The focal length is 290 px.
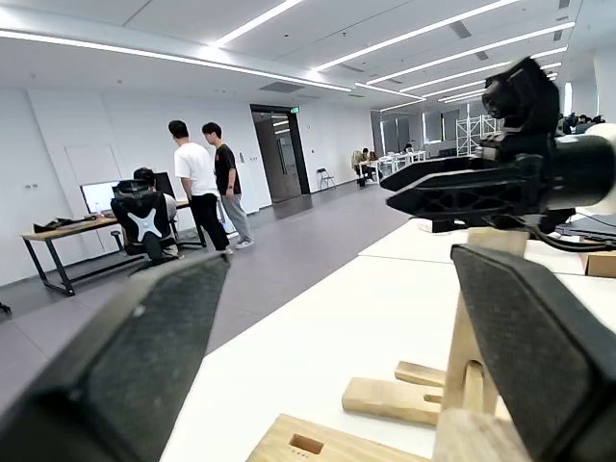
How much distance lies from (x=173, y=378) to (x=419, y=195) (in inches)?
6.40

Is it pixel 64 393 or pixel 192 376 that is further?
pixel 192 376

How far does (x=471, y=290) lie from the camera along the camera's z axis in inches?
3.37

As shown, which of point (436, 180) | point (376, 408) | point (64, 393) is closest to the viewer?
point (64, 393)

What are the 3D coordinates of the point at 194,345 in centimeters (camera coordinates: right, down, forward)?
(-3.2, 2.6, 7.6)

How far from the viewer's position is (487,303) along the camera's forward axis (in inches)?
3.01

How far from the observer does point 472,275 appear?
0.085 m

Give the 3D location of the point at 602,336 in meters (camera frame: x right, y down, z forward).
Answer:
(0.049, 0.016, 0.050)

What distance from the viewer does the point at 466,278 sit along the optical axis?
3.48 inches

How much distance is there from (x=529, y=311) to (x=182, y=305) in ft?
0.256

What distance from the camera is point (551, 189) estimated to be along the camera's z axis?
7.48 inches

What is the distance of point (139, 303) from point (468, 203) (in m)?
0.181

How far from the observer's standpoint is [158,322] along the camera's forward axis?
0.206 feet

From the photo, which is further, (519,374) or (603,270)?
(603,270)

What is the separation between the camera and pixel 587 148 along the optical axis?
19.2 cm

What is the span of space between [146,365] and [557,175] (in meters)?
0.242

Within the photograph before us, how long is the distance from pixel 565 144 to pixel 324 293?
49.9cm

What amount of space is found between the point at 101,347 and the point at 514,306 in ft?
0.274

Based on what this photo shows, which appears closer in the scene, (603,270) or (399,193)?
(399,193)

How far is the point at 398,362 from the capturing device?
0.396m

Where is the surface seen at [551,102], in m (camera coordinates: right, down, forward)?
(0.147, -0.091, 0.183)

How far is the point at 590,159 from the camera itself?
19.0 cm

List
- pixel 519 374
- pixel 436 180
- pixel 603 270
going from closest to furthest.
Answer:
pixel 519 374, pixel 436 180, pixel 603 270
